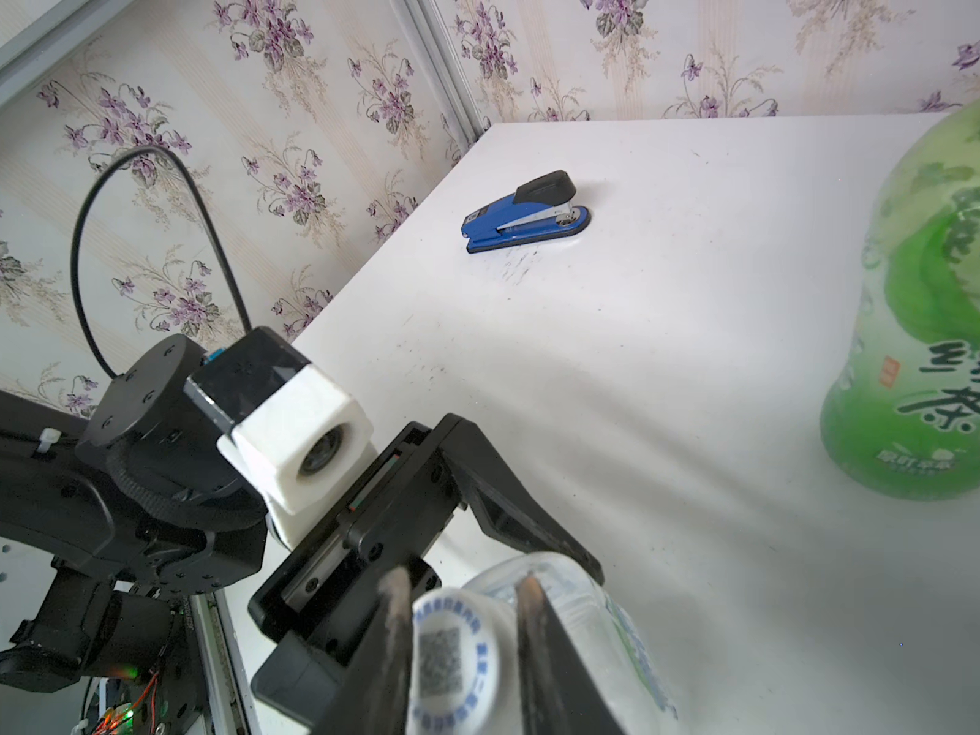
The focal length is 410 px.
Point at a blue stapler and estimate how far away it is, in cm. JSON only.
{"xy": [536, 215], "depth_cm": 47.0}
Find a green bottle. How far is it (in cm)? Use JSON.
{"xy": [932, 394], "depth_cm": 16.8}
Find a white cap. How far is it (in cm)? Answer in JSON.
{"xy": [462, 697], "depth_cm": 8.7}
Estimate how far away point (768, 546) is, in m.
0.239
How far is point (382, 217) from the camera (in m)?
0.752
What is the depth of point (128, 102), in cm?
50.5
